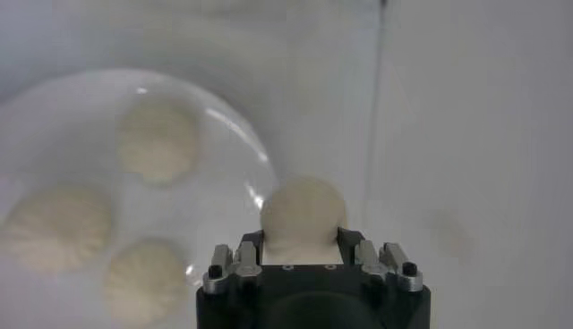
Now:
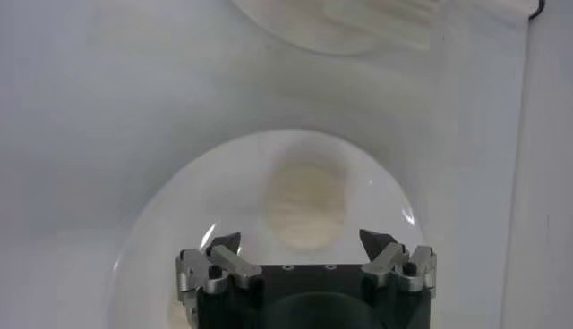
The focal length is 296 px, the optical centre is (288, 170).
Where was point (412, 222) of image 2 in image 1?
[266, 165]
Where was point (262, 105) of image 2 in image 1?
[114, 51]
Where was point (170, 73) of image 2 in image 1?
[1, 7]
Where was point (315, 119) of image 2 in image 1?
[172, 69]
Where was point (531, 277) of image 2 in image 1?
[380, 218]
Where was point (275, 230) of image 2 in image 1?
[129, 169]
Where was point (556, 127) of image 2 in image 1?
[398, 91]
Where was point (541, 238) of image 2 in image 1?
[387, 184]
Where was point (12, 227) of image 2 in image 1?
out of view
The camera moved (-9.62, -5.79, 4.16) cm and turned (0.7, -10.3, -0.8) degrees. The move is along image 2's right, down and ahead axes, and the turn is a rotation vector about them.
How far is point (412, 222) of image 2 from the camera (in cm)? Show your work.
Same point in image 1: (266, 165)
Lens distortion: small
Without the rotation = (266, 165) rotated by (-0.7, 10.3, 0.8) degrees = (319, 169)
Shift in x = 319 - 412 = -93 px
Pixels from centre = 319 - 288 = 31 px
Depth = (focal length × move right - pixels from centre × move ahead) / shift = (296 × (-9.62) - 31 × 4.16) / (-93) = (-2847.52 - 128.96) / (-93) = -2976.48 / (-93) = 32.0 cm
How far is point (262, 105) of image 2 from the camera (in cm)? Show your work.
Same point in image 1: (114, 51)
Lens distortion: small
Without the rotation = (114, 51) rotated by (-0.7, 10.3, 0.8) degrees = (181, 63)
Shift in x = 181 - 262 = -81 px
Pixels from centre = 181 - 288 = -107 px
Depth = (focal length × move right - pixels from centre × move ahead) / shift = (296 × (-9.62) - (-107) × 4.16) / (-81) = (-2847.52 - (-445.12)) / (-81) = -2402.4 / (-81) = 29.7 cm
